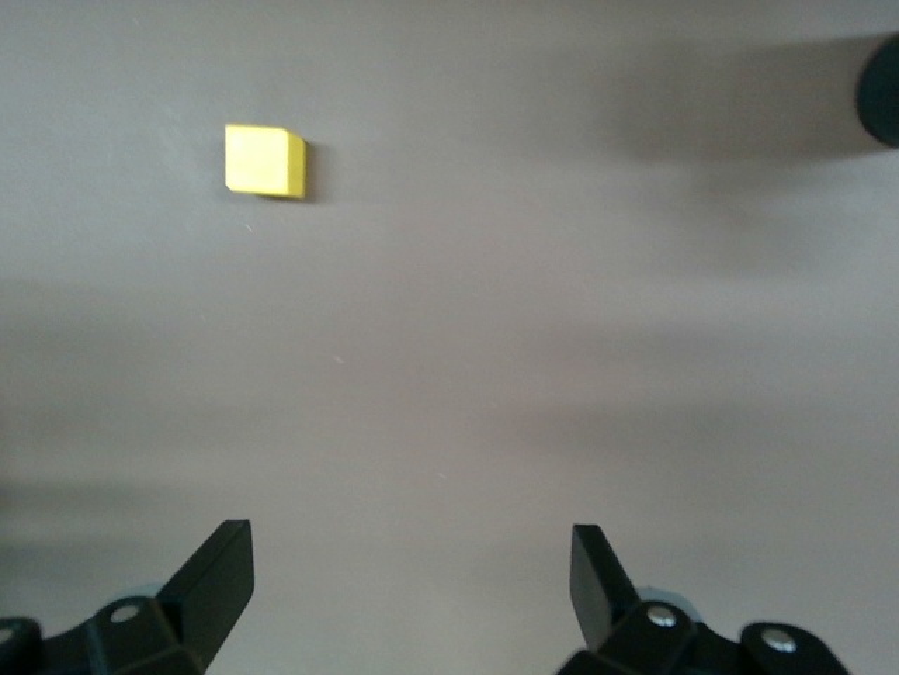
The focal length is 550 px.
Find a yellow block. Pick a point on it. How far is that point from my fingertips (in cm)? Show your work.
Where the fingertips would meet: pixel (417, 537), depth ≈ 16.4 cm
Yellow block: pixel (263, 155), depth ≈ 42.6 cm
Ahead = object depth - fingertip depth = 42.6 - 16.4 = 26.2 cm
Right of the fingertips ≈ -13.9 cm
Down from the fingertips ≈ -20.5 cm
Distance = sqrt(ahead^2 + right^2 + down^2) = sqrt(26.2^2 + (-13.9)^2 + (-20.5)^2) = 36.1 cm
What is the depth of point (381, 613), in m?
0.57
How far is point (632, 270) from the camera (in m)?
0.49
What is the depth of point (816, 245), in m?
0.48
